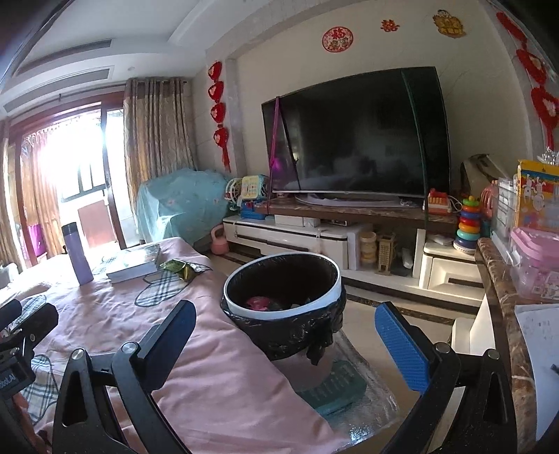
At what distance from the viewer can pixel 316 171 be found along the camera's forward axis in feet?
4.266

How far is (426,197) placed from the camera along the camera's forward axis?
0.770 metres

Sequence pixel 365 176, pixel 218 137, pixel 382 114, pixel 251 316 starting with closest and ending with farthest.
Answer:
pixel 251 316 < pixel 382 114 < pixel 365 176 < pixel 218 137

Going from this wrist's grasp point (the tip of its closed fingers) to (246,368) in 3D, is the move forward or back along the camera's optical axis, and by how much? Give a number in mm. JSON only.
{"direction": "forward", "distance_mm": 77}

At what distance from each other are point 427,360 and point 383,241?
3.434ft

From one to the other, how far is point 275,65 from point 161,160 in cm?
169.1

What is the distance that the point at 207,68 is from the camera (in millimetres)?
1840

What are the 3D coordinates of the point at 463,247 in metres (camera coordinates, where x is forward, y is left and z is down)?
(0.670, -0.755, 0.029)

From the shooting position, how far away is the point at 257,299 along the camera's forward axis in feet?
1.183

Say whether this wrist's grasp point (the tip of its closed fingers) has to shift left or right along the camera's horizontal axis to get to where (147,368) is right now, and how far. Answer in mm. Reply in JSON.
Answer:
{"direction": "left", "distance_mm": 51}

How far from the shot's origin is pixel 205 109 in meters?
2.081

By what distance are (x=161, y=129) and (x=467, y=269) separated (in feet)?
9.990

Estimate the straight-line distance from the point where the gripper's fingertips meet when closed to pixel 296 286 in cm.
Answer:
32.4

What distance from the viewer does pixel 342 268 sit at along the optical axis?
44.64 inches

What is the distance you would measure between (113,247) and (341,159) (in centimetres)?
322.5

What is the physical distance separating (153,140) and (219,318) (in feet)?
8.472

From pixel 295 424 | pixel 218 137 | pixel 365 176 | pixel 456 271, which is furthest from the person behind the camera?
pixel 218 137

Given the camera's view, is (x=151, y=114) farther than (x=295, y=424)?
Yes

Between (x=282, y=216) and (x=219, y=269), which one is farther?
(x=219, y=269)

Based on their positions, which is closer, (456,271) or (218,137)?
(456,271)

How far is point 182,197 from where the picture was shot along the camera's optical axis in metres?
1.749

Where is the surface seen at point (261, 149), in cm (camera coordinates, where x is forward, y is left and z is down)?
(174.6, 18.7, -78.5)

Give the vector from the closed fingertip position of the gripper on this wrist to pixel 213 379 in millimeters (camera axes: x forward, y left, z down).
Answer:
(62, 78, 117)

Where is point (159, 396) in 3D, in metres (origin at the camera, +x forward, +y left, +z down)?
(0.160, 0.138, 0.174)

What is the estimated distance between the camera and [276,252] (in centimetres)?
144.1

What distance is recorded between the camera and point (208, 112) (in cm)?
207.1

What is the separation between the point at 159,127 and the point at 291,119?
179.5cm
